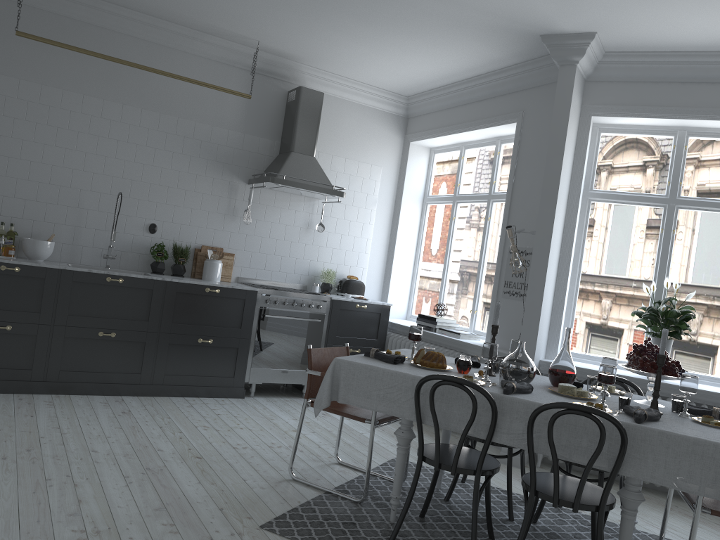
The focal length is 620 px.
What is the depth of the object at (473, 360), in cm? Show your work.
Edges: (454, 361), (480, 362)
Actual size ≈ 17.2 cm
Apparent size = √((480 − 454)² + (362 − 361)²) = 26 px
Distance = focal length × actual size / apparent size = 620 × 17.2 / 26 = 410.2 cm
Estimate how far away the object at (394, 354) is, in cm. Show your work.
Edges: (377, 353), (407, 356)
Actual size ≈ 18.7 cm
Apparent size = √((407 − 377)² + (356 − 353)²) = 30 px
Distance = focal length × actual size / apparent size = 620 × 18.7 / 30 = 386.5 cm
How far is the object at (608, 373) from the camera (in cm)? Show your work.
Edges: (609, 357), (605, 391)
Actual size ≈ 19.2 cm
Apparent size = √((609 − 605)² + (391 − 357)²) = 34 px
Distance = focal length × actual size / apparent size = 620 × 19.2 / 34 = 350.1 cm
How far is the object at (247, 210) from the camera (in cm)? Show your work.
Edges: (251, 187), (249, 224)
Actual size ≈ 37.6 cm
Apparent size = √((251 − 249)² + (224 − 187)²) = 37 px
Distance = focal length × actual size / apparent size = 620 × 37.6 / 37 = 630.1 cm
